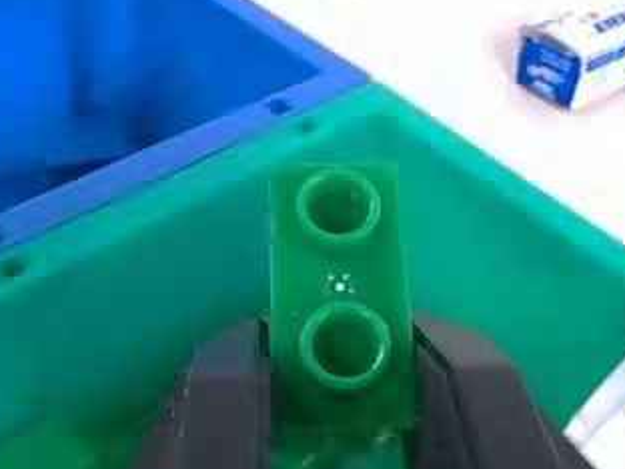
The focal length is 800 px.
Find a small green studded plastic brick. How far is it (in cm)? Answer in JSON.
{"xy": [339, 291], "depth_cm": 9.2}
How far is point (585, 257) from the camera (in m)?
0.20
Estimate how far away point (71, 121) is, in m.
0.29
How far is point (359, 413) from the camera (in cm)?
8.6
